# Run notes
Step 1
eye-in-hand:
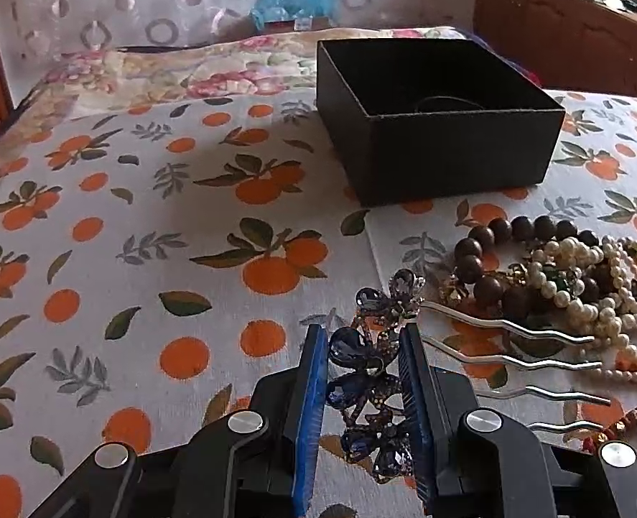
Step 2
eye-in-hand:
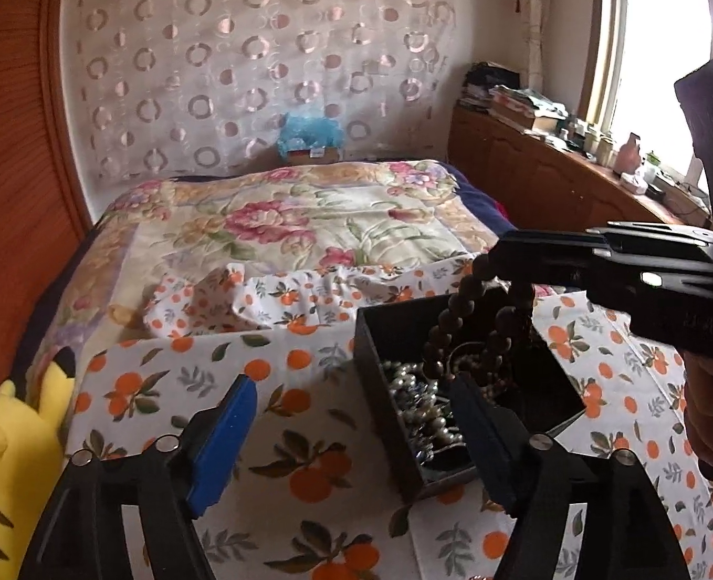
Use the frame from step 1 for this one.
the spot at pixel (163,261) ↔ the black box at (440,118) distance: 6 inches
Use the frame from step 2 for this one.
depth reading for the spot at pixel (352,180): 47 inches
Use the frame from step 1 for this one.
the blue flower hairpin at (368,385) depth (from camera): 5 inches
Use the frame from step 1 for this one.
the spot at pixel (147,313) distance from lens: 8 inches
